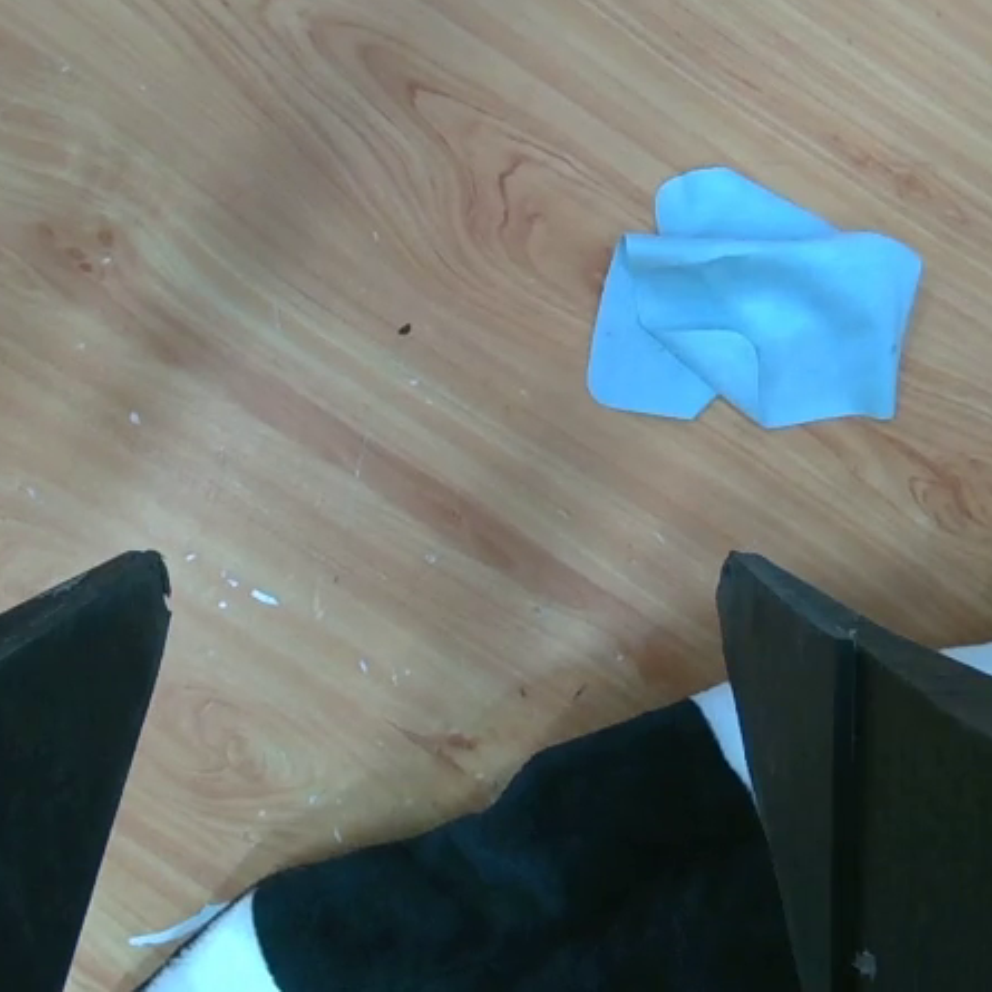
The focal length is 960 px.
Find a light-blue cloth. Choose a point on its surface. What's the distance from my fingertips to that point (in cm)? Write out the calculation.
Where the fingertips would meet: pixel (438, 578), depth ≈ 14.9 cm
Light-blue cloth: pixel (759, 302), depth ≈ 30.1 cm
Ahead = object depth - fingertip depth = 30.1 - 14.9 = 15.2 cm
Right of the fingertips ≈ 9.5 cm
Down from the fingertips ≈ -6.6 cm
Total distance = √(ahead² + right² + down²) = √(15.2² + 9.5² + (-6.6)²) = 19.1 cm
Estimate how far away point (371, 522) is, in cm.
30.7
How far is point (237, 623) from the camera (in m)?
0.305
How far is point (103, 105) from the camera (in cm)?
30.6
